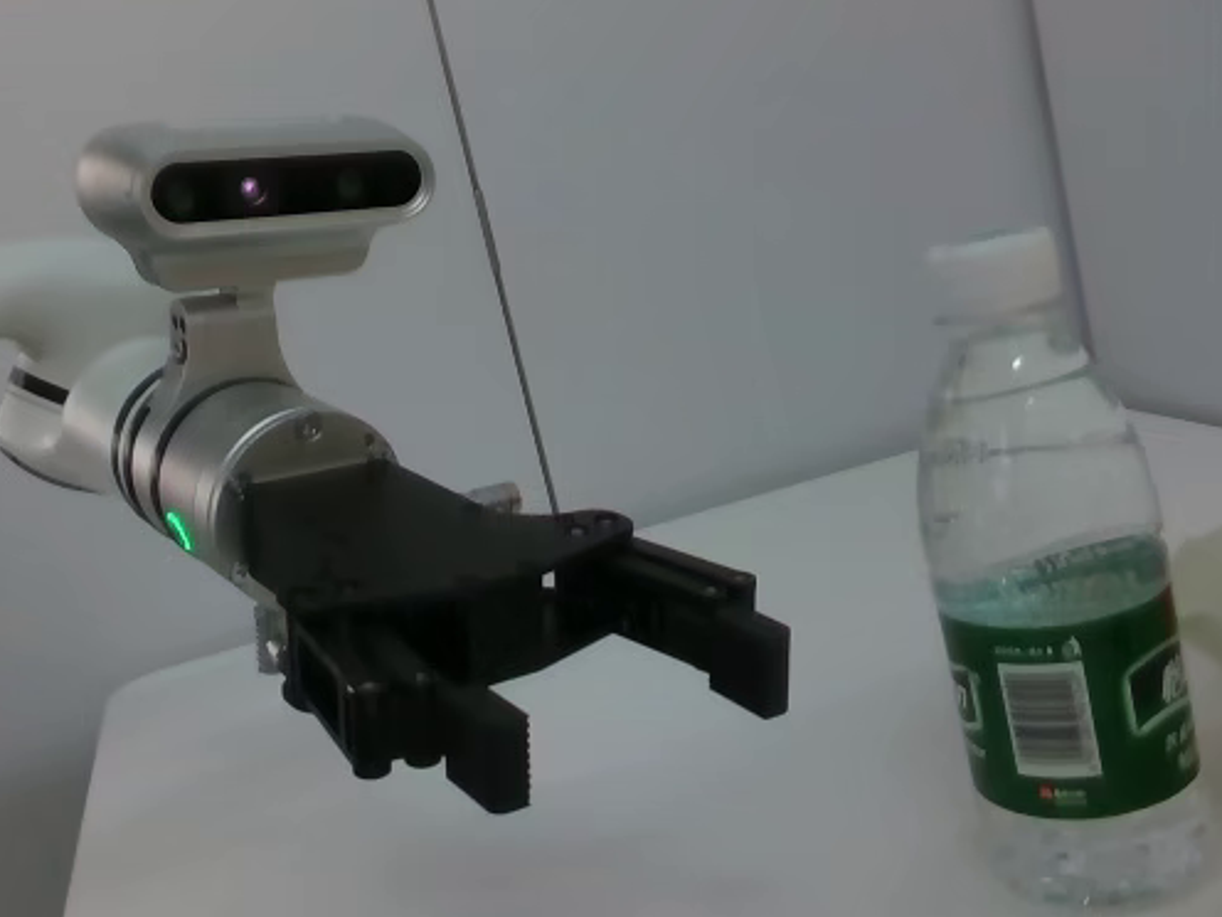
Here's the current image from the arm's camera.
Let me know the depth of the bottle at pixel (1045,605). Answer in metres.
0.379 metres
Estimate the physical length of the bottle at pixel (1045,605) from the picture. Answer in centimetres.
17.5 centimetres
